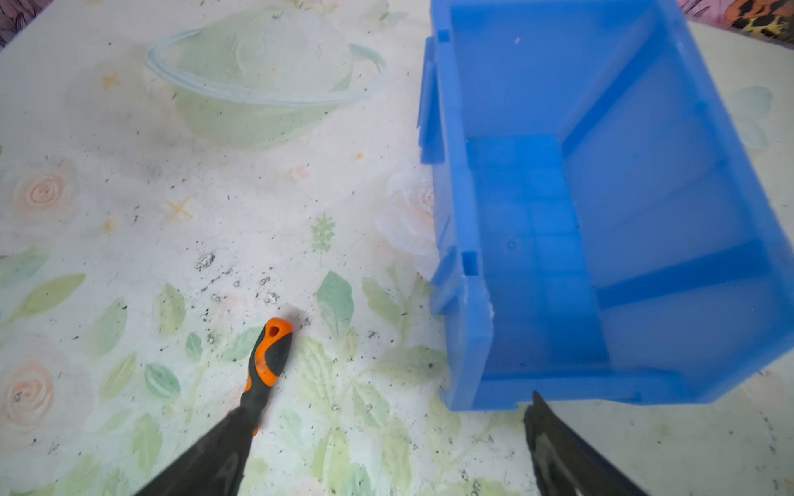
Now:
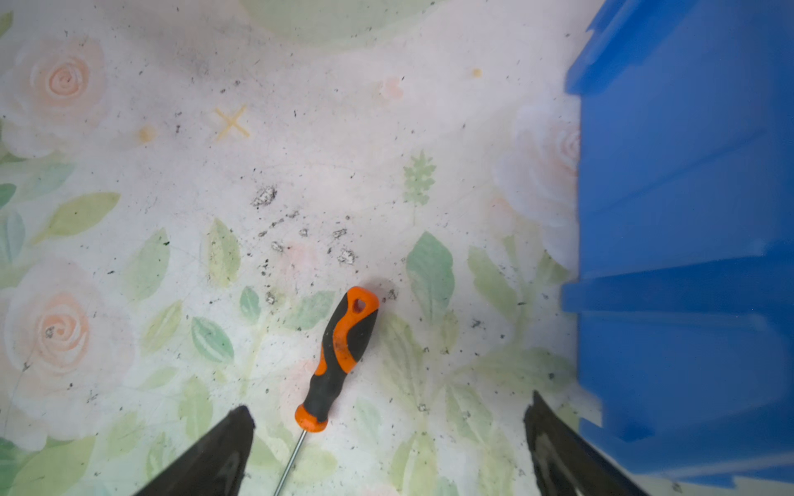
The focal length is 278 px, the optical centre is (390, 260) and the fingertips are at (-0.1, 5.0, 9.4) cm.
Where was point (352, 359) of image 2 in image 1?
[271, 373]
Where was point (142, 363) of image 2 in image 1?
[100, 410]
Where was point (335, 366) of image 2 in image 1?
[258, 381]
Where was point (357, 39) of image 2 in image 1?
[273, 141]
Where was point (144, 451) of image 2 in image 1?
[100, 488]
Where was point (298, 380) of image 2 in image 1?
[234, 402]
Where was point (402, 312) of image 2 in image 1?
[315, 334]
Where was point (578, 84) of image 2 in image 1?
[426, 157]
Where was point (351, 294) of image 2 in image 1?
[269, 323]
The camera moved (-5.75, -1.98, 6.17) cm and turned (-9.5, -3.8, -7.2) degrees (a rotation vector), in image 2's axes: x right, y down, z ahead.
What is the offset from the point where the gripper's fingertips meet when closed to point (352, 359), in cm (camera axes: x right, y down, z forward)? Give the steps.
Match in image 1: (271, 373)
Lens distortion: small
Corrected for the turn = (271, 373) rotated by (9.5, 3.8, 7.2) degrees = (288, 307)
Parallax in x = 288 − 352 = -64 px
Pixels from centre = 288 − 390 = -102 px
Depth = (focal length × move right − pixels from centre × move ahead) / parallax = (278 × (-5.75) − (-102) × 6.17) / (-64) = (-1598.5 − (-629.34)) / (-64) = -969.16 / (-64) = 15.1 cm
Right of the camera ≈ -2.1 cm
Down from the camera ≈ 5.1 cm
From the fingertips = (right, down, depth) − fingertips = (-2.1, 5.1, 15.1) − (-0.1, 5.0, 9.4) = (-2.0, 0.1, 5.7) cm
Between the fingers? no
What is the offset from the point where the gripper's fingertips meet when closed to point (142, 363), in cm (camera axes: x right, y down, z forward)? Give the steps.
Match in image 1: (100, 410)
Lens distortion: small, but non-square pixels can throw off triangulation
Depth by eye ≈ 17.9 cm
Right of the camera ≈ -16.0 cm
Down from the camera ≈ 6.2 cm
From the fingertips = (right, down, depth) − fingertips = (-16.0, 6.2, 17.9) − (-0.1, 5.0, 9.4) = (-15.9, 1.2, 8.5) cm
Between the fingers? no
